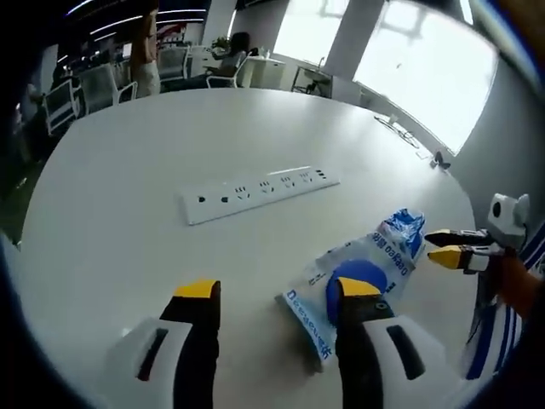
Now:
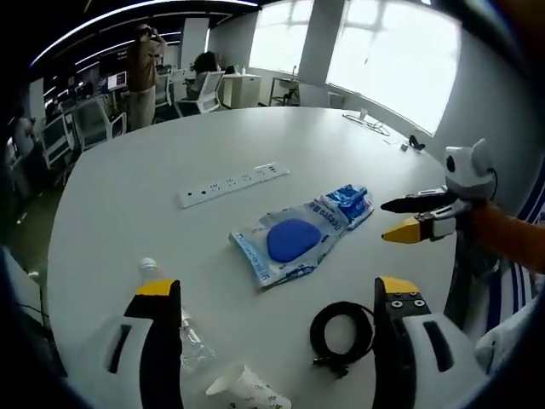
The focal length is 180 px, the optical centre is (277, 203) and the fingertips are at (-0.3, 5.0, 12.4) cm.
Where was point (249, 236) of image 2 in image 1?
[305, 292]
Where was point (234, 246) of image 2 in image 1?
[282, 310]
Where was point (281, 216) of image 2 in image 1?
[343, 253]
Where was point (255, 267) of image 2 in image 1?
[316, 346]
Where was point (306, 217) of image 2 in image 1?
[371, 255]
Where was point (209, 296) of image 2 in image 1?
[239, 378]
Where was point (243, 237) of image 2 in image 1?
[297, 295]
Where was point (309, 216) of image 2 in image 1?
[373, 253]
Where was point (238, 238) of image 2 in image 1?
[291, 298]
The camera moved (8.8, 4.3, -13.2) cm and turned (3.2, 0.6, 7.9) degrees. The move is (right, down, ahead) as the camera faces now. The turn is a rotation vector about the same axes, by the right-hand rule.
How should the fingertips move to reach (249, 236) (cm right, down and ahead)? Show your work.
Match in image 1: (305, 292)
Lens distortion: small
Without the rotation = (305, 292) rotated by (-3.2, -0.6, -7.9) degrees = (317, 300)
Disparity in x = 317 − 249 = 68 px
Pixels from centre = 317 − 277 = 40 px
Depth = (focal length × move right − pixels from centre × move ahead) / disparity = (180 × 8.8 − 40 × (-13.2)) / 68 = (1584 − (-528)) / 68 = 2112 / 68 = 31.1 cm
Right of the camera ≈ -4.9 cm
Down from the camera ≈ 5.9 cm
Offset = (right, down, depth) − fingertips = (-4.9, 5.9, 31.1) − (-0.3, 5.0, 12.4) = (-4.6, 0.9, 18.7) cm
Would the fingertips close on that exact spot? no
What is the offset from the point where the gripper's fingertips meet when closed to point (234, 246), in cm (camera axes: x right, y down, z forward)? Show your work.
Match in image 1: (282, 310)
Lens distortion: too large to triangulate
Estimated depth ≈ 29.8 cm
Right of the camera ≈ -7.4 cm
Down from the camera ≈ 7.5 cm
Offset = (right, down, depth) − fingertips = (-7.4, 7.5, 29.8) − (-0.3, 5.0, 12.4) = (-7.1, 2.5, 17.4) cm
Would the fingertips close on that exact spot? no
